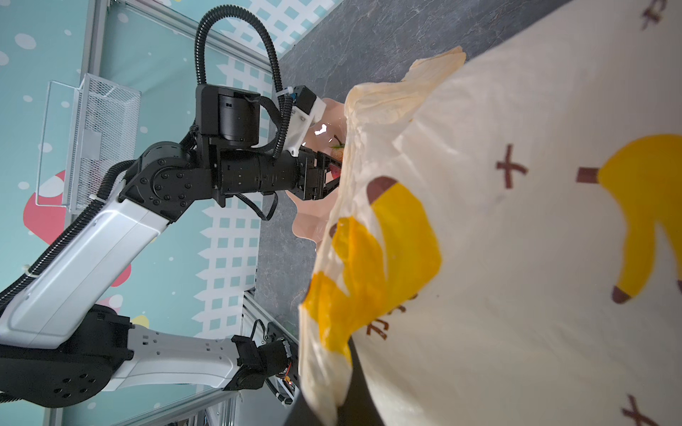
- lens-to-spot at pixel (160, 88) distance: 64.0 cm
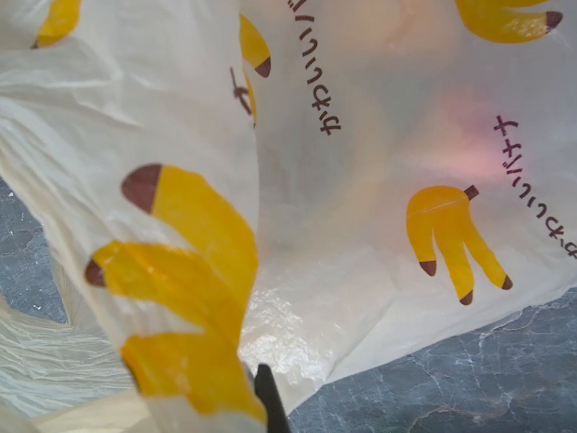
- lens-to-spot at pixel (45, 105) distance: 6.7 cm
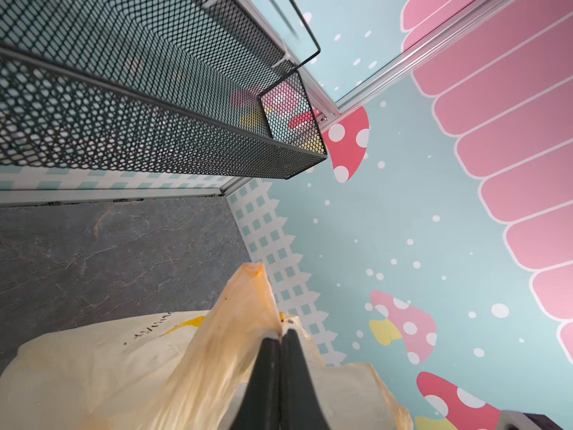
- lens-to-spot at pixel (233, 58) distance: 32.1 cm
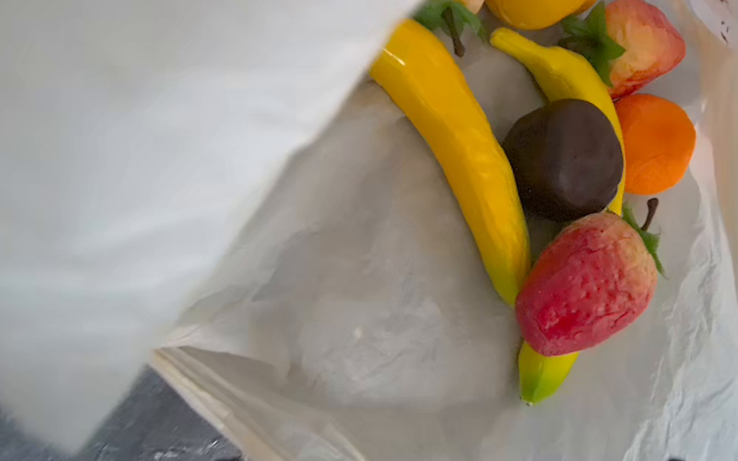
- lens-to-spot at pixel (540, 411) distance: 27.0 cm
